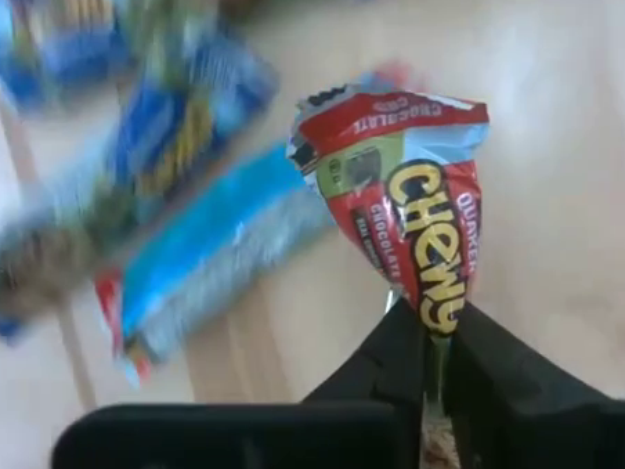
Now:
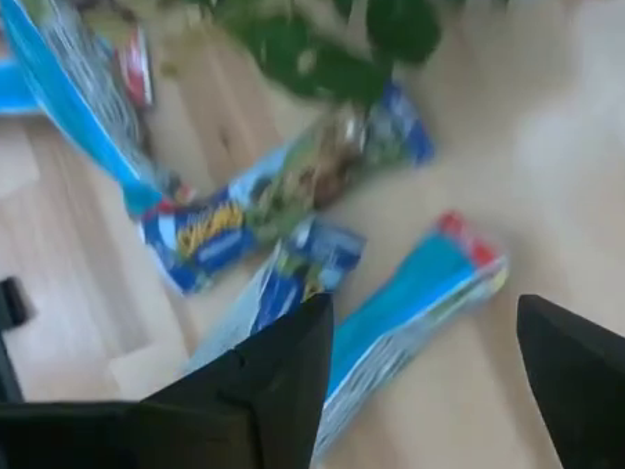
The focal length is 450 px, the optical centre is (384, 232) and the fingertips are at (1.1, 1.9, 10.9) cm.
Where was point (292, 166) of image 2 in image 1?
out of view
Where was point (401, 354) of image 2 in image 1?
[300, 227]
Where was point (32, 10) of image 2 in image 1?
out of view
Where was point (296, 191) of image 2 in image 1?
out of view
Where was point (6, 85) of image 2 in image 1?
out of view
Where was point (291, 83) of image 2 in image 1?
out of view
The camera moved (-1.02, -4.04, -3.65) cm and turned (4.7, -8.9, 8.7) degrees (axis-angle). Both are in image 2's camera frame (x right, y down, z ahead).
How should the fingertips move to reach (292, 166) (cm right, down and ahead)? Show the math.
Match in image 1: out of view, so can't triangulate
Depth by eye ≈ 19.3 cm
Right of the camera = (x − centre x) × depth ÷ focal length = (292 − 384) × 19.3 ÷ 450 = -3.9 cm
Down from the camera = (y − centre y) × depth ÷ focal length = (166 − 232) × 19.3 ÷ 450 = -2.8 cm
Offset = (right, down, depth) − fingertips = (-3.9, -2.8, 19.3) − (1.1, 1.9, 10.9) = (-5.0, -4.7, 8.4) cm
Between the fingers? no
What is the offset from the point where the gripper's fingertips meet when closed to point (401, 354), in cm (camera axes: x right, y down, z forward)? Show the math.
Match in image 1: (300, 227)
Lens distortion: small
With the camera's turn undone = (300, 227) rotated by (-4.7, 8.9, -8.7) degrees = (373, 271)
Parallax in y = 271 − 354 = -83 px
Pixels from centre = 271 − 232 = 39 px
Depth = (focal length × move down − pixels from centre × move ahead) ÷ parallax = (450 × (-4.04) − 39 × (-3.65)) ÷ (-83) = (-1818 − (-142.35)) ÷ (-83) = -1675.65 ÷ (-83) = 20.2 cm
Right of the camera = (x − centre x) × depth ÷ focal length = (401 − 384) × 20.2 ÷ 450 = 0.8 cm
Down from the camera = (y − centre y) × depth ÷ focal length = (354 − 232) × 20.2 ÷ 450 = 5.5 cm
Offset = (right, down, depth) − fingertips = (0.8, 5.5, 20.2) − (1.1, 1.9, 10.9) = (-0.3, 3.6, 9.3) cm
Between the fingers? no
